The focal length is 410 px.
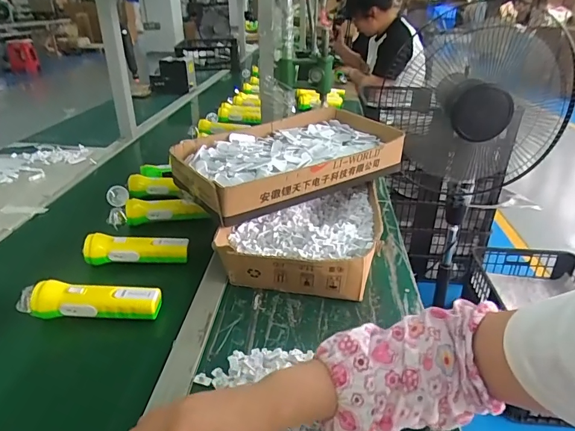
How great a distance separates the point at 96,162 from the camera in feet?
3.560

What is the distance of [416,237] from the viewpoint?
5.819 ft

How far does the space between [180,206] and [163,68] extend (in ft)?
3.961

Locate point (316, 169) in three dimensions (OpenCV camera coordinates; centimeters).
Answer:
(4.9, -7.8, 68.8)

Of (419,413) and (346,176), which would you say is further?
(346,176)

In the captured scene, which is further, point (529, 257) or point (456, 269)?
point (456, 269)

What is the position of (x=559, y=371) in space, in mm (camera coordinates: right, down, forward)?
(194, 112, 291)

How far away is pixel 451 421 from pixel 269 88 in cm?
96.6

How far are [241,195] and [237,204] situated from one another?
0.016 meters

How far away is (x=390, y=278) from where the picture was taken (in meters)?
0.666

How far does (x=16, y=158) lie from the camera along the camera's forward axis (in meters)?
1.077

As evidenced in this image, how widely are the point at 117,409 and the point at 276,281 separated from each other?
294mm

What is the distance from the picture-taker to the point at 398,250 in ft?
2.408

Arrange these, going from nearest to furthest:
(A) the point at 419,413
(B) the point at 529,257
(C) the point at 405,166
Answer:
(A) the point at 419,413 → (C) the point at 405,166 → (B) the point at 529,257

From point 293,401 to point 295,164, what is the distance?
44.1 centimetres

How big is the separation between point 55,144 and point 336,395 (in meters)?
1.131

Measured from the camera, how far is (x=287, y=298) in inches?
24.16

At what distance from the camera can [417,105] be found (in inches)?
59.40

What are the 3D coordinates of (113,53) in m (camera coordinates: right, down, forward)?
(-0.489, -0.457, 1.149)

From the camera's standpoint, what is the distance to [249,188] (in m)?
0.626

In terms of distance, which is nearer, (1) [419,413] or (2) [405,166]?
(1) [419,413]

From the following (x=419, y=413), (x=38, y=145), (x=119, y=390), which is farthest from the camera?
(x=38, y=145)

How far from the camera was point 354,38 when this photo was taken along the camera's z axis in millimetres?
2670
